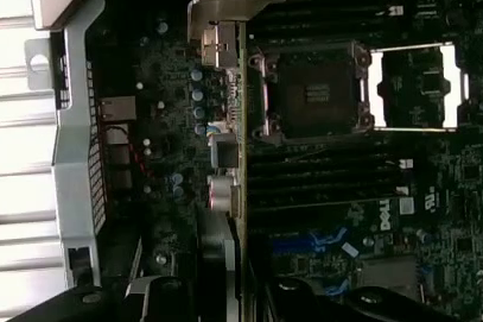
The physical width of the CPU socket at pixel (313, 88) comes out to 8.2 centimetres.
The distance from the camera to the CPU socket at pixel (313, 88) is 36.0 centimetres.
